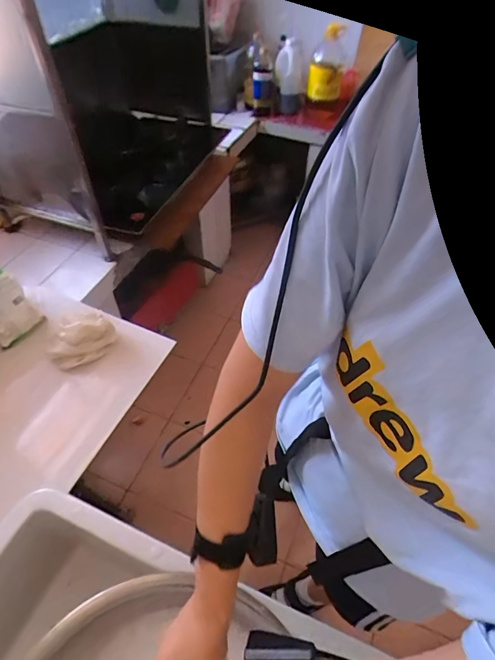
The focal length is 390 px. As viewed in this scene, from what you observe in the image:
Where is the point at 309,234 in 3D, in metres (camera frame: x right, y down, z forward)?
(0.045, -0.070, 0.284)

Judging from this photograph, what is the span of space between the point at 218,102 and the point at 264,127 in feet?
0.703

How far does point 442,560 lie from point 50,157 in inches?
49.10

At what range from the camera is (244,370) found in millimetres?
384

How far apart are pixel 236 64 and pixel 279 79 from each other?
0.199 m

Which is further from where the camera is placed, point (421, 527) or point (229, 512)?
point (229, 512)

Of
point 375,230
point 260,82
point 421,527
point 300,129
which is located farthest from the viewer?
point 300,129

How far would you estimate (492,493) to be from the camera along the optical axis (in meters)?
0.242

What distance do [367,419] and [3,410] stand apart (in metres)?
1.090

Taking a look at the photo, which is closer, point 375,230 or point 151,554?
point 375,230

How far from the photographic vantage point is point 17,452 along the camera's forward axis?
117.1cm

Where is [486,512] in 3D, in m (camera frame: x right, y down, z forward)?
(0.153, 0.116, 0.249)

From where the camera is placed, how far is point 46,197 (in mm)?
1107

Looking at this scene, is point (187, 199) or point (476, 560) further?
point (187, 199)

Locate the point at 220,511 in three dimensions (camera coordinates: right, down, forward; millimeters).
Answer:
(-27, 181, 389)

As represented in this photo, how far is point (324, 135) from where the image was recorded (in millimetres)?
1674

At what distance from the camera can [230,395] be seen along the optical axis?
38.3 centimetres

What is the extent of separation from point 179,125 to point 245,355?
1280 millimetres

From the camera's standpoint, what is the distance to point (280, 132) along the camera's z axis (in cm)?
168.1

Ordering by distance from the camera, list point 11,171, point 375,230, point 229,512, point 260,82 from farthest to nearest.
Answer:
1. point 260,82
2. point 11,171
3. point 229,512
4. point 375,230

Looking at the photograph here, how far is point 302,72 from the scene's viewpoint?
62.60 inches

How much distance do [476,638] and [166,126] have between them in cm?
151.3

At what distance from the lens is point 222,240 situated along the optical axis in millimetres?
1826
